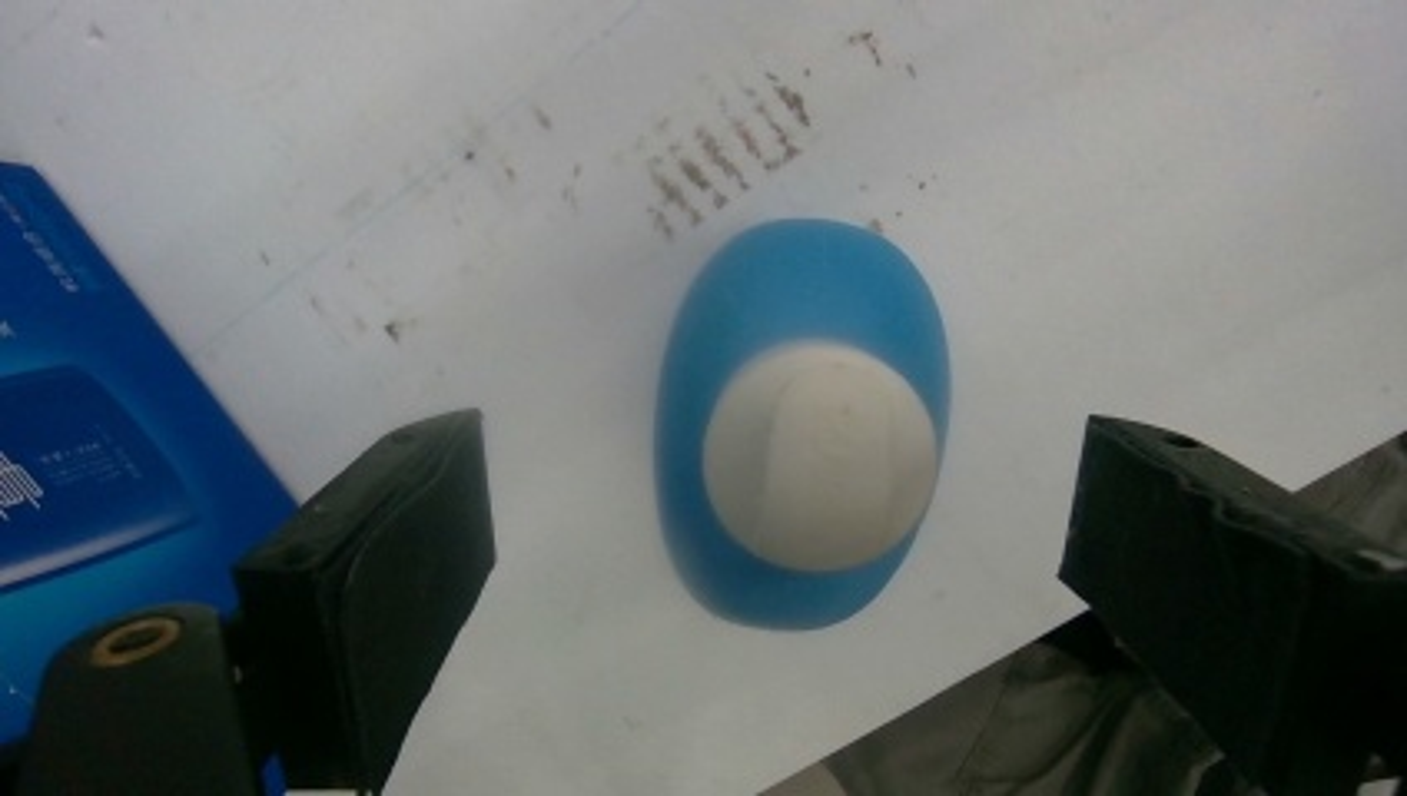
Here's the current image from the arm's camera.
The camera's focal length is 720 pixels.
Could you tell me whether the white cap would fit into a gap 0.05 m wide?
Answer: Yes.
The blue box is how far from the camera (metres)?
Answer: 0.24 m.
Could you tell me how far apart the blue box at column 104, row 449 and the white cap at column 821, row 452 really are (metres)?
Answer: 0.26 m.
